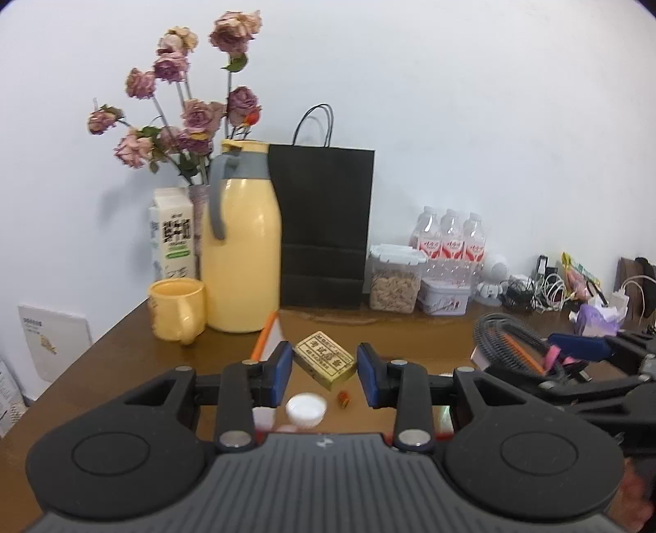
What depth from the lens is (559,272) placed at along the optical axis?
744 mm

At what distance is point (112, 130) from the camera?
0.61m

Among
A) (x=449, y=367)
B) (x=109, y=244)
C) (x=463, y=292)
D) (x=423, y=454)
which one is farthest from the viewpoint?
(x=109, y=244)

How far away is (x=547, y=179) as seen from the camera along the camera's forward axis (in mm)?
699

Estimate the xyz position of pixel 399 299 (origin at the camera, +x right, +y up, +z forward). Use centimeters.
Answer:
(15.4, -5.3, 62.9)

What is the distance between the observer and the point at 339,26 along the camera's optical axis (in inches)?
22.72

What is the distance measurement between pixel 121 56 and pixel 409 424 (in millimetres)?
1008

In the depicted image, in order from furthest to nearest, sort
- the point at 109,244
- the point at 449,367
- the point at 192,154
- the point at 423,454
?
1. the point at 109,244
2. the point at 192,154
3. the point at 449,367
4. the point at 423,454

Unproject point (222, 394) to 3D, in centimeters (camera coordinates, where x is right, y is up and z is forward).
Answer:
(-2.9, -3.4, 7.9)

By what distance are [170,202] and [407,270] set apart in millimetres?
492

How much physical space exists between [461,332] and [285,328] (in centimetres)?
26.7

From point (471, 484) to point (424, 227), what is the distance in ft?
2.35

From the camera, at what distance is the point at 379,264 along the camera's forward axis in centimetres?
61.8

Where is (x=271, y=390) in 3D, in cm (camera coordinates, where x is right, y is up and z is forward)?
(-1.8, -3.9, 9.6)

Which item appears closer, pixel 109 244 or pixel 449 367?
pixel 449 367

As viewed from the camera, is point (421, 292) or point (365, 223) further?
point (421, 292)

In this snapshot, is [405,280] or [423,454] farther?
[405,280]

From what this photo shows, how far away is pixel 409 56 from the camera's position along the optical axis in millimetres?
605

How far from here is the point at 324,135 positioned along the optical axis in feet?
2.16

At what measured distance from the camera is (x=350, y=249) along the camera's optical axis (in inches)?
24.34

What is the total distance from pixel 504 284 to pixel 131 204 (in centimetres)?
102.4

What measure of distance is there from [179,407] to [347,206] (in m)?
0.56

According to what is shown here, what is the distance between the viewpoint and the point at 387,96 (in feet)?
2.09
